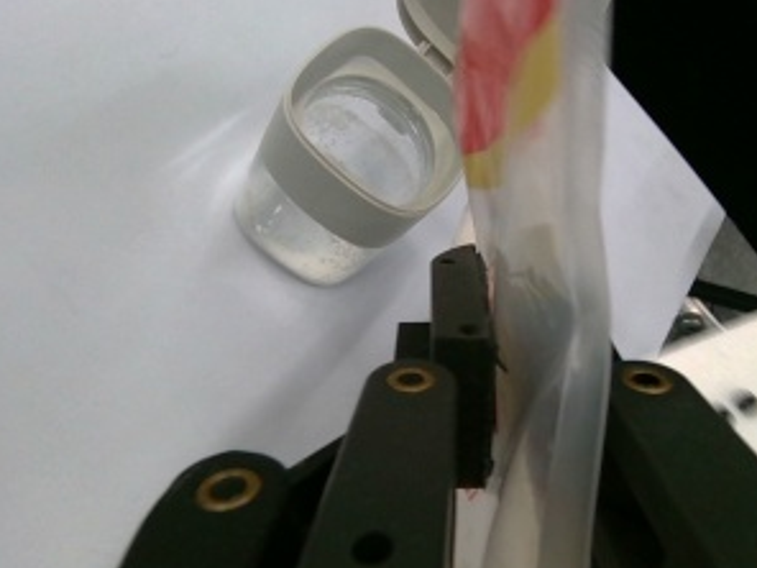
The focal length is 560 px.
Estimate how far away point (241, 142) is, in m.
0.296
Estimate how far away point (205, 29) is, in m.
0.303
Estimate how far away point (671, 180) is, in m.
0.465
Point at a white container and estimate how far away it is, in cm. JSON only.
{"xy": [331, 193], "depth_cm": 20.8}
